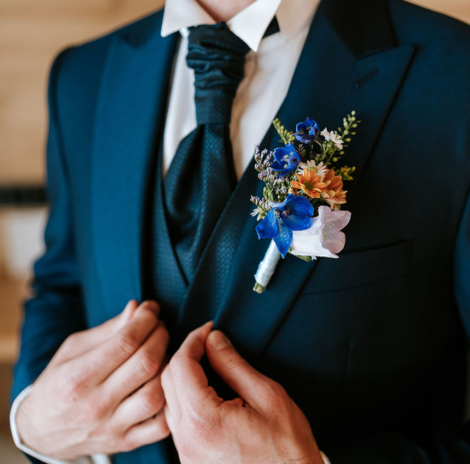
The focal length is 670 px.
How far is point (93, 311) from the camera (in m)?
0.757
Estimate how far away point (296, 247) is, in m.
0.551
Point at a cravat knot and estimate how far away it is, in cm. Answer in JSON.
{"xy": [215, 70], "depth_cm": 66.5}
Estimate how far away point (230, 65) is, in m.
0.665
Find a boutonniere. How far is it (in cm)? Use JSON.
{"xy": [303, 194], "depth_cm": 55.3}
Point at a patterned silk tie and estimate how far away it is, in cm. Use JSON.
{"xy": [205, 144], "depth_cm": 67.8}
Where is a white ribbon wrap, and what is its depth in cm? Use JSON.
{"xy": [267, 265], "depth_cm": 61.2}
